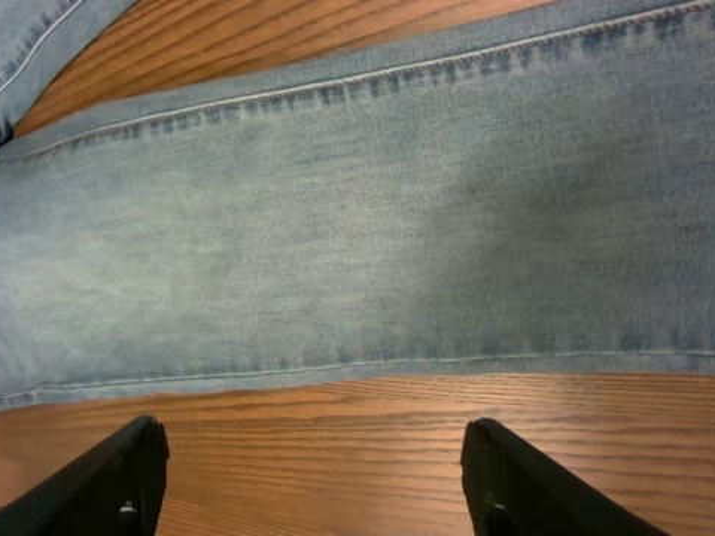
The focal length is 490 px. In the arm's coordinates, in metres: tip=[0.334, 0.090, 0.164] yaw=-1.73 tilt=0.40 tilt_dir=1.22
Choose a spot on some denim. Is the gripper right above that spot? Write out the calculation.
Denim: pixel (477, 198)
Going straight down, the gripper lands at: (447, 225)
Error right in the image ≈ 0.013 m
Error up in the image ≈ 0.015 m
Image right, in the arm's axes = (cos(yaw), sin(yaw)) = (cos(-1.73), sin(-1.73)) = (-0.159, -0.987)
Image up, in the arm's axes = (-sin(yaw), cos(yaw)) = (0.987, -0.159)
Move = error right × image right + error up × image up = 0.013 × (-0.159, -0.987) + 0.015 × (0.987, -0.159) = (0.013, -0.015) m
Goal = tip + move = (0.334, 0.090) + (0.013, -0.015) = (0.347, 0.075) m
Distance to move = √(0.013² + (-0.015)²) = 0.01985 m
Lined up (within 0.02 m)? 0.01985 < 0.02, so yes
